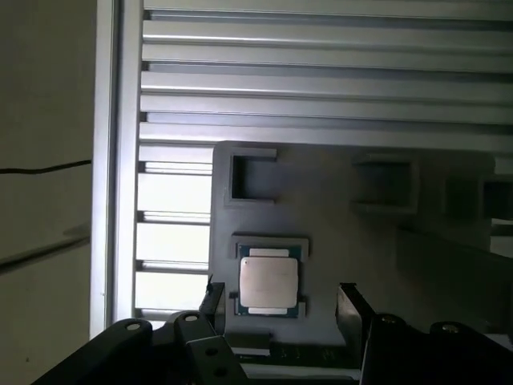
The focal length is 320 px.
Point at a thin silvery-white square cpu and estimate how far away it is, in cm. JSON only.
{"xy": [269, 280], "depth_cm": 23.0}
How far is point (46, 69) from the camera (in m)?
1.072
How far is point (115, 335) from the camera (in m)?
0.095
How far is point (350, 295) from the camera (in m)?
0.134
